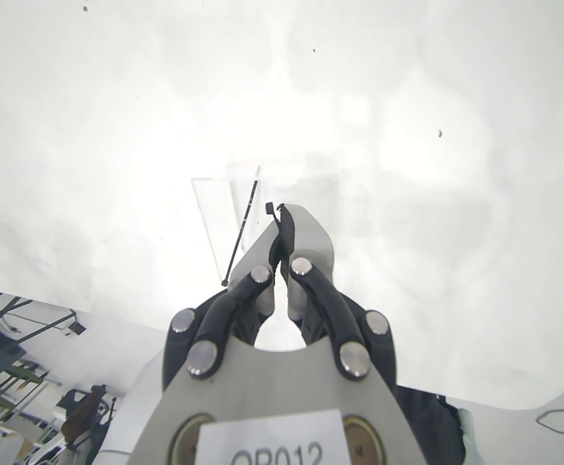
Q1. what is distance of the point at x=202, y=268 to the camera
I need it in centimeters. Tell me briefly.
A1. The camera is separated from the point at x=202, y=268 by 22.6 cm.

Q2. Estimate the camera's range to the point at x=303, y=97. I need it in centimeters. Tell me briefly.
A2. Looking through the camera, the point at x=303, y=97 is about 12.9 cm away.

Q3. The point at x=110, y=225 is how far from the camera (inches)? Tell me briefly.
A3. Seen from the camera, the point at x=110, y=225 lies at a depth of 8.7 in.

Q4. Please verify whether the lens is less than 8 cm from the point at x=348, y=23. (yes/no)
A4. no

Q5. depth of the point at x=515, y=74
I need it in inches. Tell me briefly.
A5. The range from the camera to the point at x=515, y=74 is 4.1 in.

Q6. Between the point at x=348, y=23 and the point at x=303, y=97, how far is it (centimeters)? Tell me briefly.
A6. The 3D distance between the point at x=303, y=97 and the point at x=348, y=23 comes to 4.1 cm.

